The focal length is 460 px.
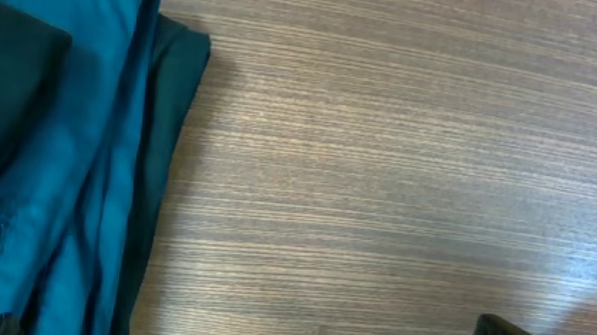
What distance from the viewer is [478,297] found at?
12.10 inches

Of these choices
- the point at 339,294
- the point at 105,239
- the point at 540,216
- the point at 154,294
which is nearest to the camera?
the point at 105,239

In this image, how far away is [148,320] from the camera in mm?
260

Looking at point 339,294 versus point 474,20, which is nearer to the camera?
point 339,294

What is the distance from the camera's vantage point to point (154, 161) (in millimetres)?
228

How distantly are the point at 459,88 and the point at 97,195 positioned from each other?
24.0 centimetres

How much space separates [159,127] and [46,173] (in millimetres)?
63

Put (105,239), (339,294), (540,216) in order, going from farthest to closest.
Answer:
(540,216) > (339,294) > (105,239)

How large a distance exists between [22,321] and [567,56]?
37.1cm

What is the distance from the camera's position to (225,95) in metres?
0.285

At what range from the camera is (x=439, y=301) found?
0.301 m

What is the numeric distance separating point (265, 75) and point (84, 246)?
0.500 feet

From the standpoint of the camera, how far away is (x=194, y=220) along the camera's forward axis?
272 mm

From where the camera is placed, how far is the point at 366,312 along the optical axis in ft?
0.951

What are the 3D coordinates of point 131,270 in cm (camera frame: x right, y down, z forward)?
(-8.5, 5.2, 22.6)

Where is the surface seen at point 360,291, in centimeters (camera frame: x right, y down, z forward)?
(3.8, 7.7, 29.0)

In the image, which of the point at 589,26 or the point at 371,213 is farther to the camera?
the point at 589,26

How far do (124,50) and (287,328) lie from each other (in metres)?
0.183

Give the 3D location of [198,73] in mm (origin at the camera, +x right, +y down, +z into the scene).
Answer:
(-54, -51, 244)

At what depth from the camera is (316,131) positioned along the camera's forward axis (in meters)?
0.295

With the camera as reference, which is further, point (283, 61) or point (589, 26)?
point (589, 26)

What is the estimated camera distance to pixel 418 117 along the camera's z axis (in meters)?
0.312

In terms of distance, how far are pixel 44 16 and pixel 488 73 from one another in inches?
10.77
